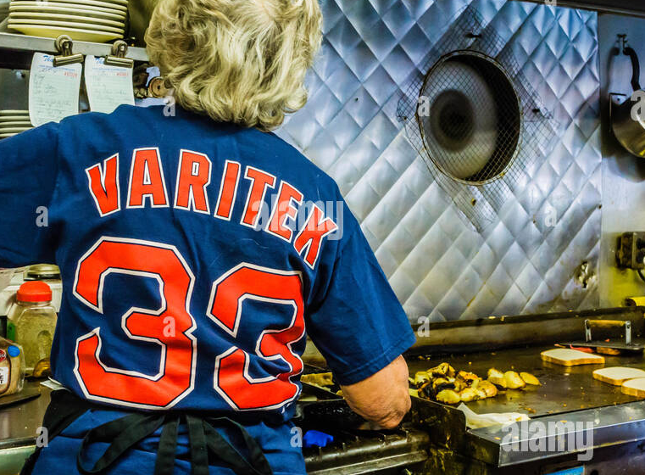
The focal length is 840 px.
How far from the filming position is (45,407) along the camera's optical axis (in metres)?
1.86

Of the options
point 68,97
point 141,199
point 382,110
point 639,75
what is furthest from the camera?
point 639,75

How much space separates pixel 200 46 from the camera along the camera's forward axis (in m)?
1.32

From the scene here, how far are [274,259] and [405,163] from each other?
5.49ft

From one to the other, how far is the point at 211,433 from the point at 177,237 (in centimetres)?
30

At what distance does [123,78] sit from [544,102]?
1.75 meters

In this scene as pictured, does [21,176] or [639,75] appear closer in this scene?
[21,176]

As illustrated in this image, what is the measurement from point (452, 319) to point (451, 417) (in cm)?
109

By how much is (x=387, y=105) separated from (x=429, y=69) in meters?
0.23

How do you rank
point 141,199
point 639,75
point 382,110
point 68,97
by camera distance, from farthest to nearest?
point 639,75 → point 382,110 → point 68,97 → point 141,199

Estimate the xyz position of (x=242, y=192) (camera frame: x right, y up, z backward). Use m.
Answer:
(-0.12, 0.07, -1.28)

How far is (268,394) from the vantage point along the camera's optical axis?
133cm

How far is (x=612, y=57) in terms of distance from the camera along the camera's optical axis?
3530 mm

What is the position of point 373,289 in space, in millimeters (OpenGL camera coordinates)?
(86, -89, -1429)

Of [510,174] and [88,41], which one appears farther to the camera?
[510,174]

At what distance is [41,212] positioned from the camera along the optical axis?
52.9 inches

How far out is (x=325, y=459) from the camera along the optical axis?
1776mm

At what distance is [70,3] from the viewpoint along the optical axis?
2.13 m

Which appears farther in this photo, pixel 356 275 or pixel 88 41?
pixel 88 41

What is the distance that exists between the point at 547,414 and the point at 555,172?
1478 mm

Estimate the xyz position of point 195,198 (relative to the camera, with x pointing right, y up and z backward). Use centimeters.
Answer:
(-19, 6, -126)

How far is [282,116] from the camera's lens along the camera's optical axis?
1.40 m

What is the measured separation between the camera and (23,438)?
160 cm
